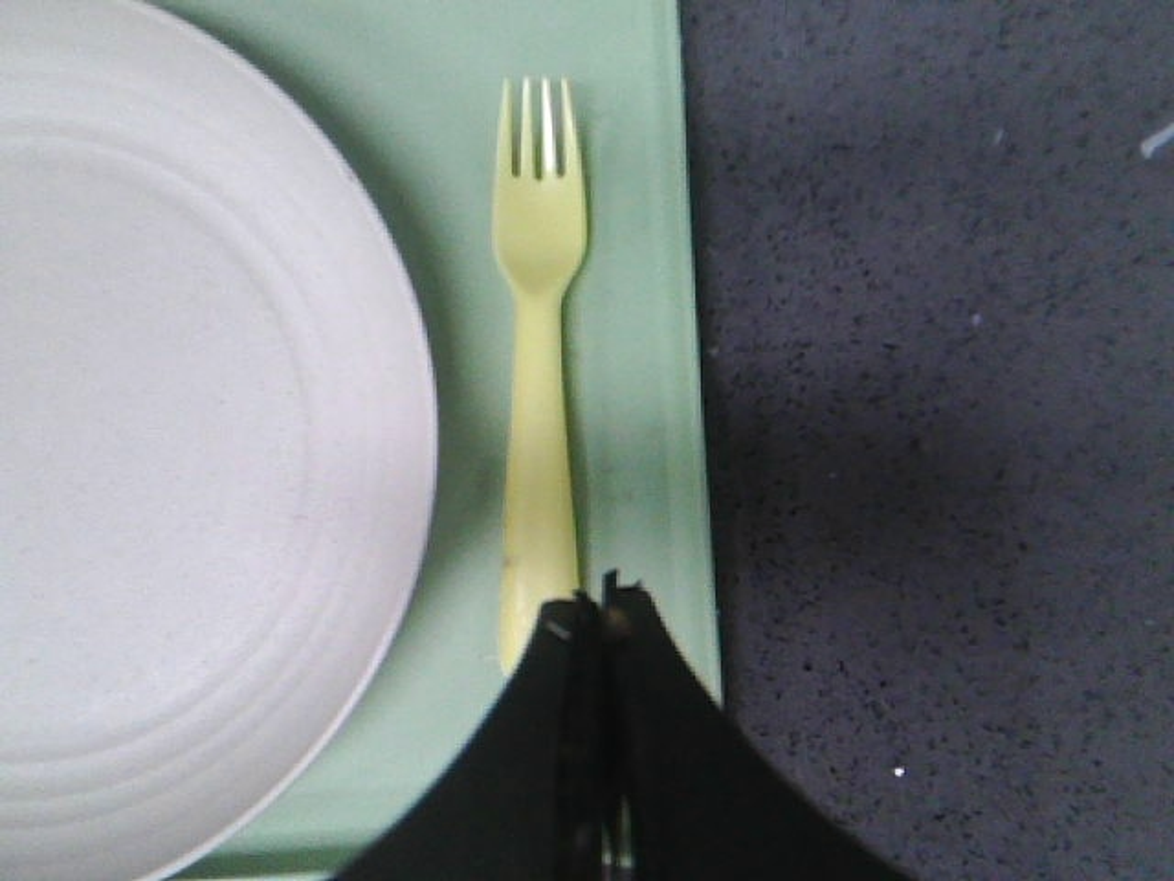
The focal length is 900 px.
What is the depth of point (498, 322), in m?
0.25
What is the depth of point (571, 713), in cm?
8.5
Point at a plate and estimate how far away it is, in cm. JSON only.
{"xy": [217, 399], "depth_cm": 24.4}
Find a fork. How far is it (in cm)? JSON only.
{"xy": [540, 200], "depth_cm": 24.3}
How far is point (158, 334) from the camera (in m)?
0.24
